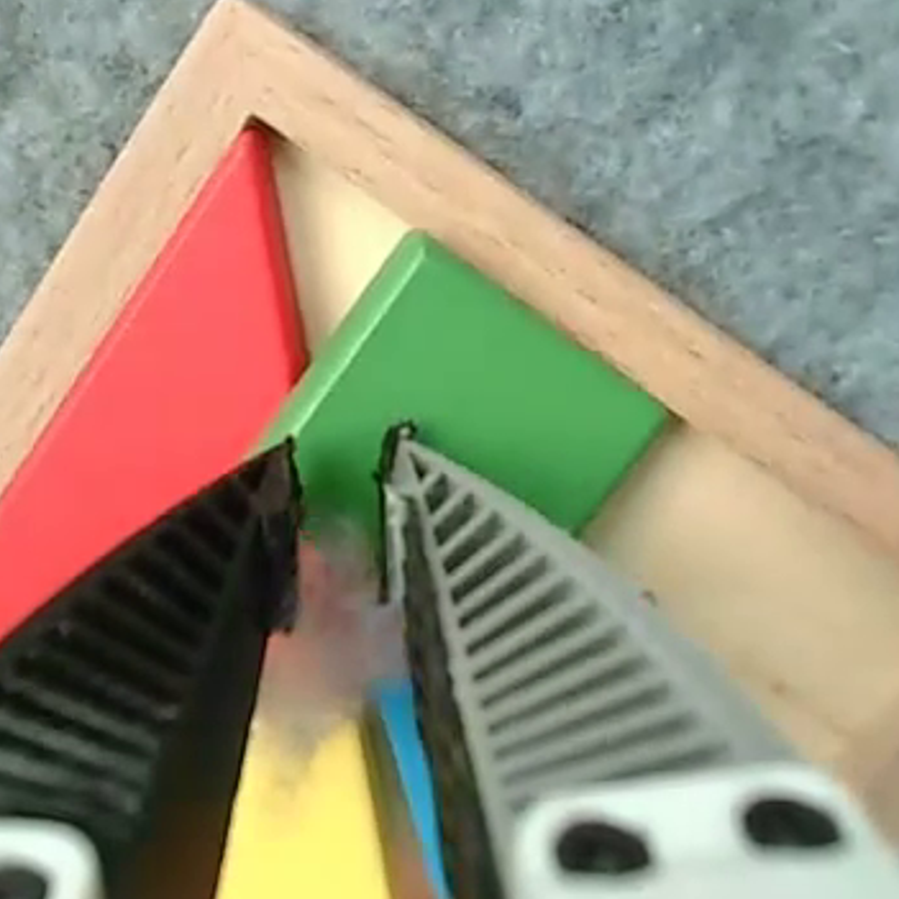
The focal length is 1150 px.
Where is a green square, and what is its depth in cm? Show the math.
Pixel: (439, 349)
Edges: (324, 349), (578, 530)
Apparent span = √((578 - 324)² + (530 - 349)²) = 312 px
Real span ≈ 3.5 cm
Distance from the camera = focal length × real span / apparent span = 1150 × 3.5 / 312 = 12.9 cm
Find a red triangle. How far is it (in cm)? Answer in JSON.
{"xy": [198, 362], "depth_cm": 13.2}
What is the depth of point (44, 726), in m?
0.088
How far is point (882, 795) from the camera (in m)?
0.134
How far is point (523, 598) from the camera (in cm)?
10.0
